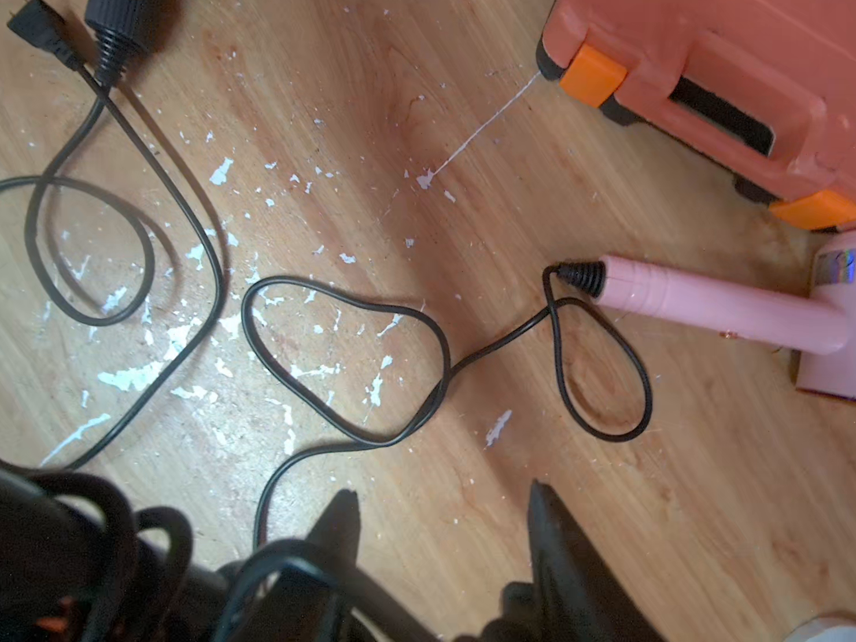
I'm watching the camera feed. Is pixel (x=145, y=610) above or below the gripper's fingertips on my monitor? below
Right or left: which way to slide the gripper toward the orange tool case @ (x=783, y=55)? right
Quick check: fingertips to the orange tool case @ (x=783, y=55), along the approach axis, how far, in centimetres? about 22.9 centimetres
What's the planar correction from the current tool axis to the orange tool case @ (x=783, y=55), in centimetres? right 21.9 centimetres, up 10.1 centimetres
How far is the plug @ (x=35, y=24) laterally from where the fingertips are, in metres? left 0.263 metres
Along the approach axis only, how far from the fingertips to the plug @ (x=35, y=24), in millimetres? about 225 millimetres
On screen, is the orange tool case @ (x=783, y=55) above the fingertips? yes
